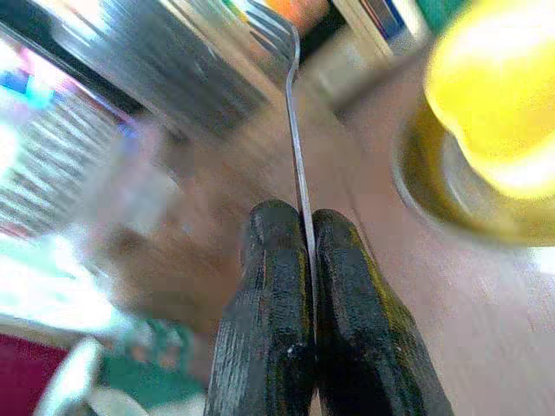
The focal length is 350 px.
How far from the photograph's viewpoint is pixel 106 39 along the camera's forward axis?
189 millimetres

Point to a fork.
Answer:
[295, 131]

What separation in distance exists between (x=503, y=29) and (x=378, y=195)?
0.120 metres

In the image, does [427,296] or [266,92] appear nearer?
[427,296]

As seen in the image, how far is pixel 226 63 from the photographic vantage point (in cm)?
23.0

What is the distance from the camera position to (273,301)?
60 millimetres

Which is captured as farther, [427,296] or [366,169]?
[366,169]

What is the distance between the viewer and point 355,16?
261mm

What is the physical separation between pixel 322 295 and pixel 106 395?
199mm

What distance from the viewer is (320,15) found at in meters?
0.257

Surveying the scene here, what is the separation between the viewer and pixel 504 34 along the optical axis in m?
0.188

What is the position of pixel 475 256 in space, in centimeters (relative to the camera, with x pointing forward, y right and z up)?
(18.5, 10.2, -2.6)

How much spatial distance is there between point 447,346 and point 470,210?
0.073 m

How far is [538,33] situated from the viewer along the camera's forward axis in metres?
0.178

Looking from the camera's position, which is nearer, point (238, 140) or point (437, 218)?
point (437, 218)

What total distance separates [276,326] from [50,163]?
0.184m

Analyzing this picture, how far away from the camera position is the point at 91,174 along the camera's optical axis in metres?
0.198

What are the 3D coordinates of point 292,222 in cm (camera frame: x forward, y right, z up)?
(8.5, 0.3, -0.3)
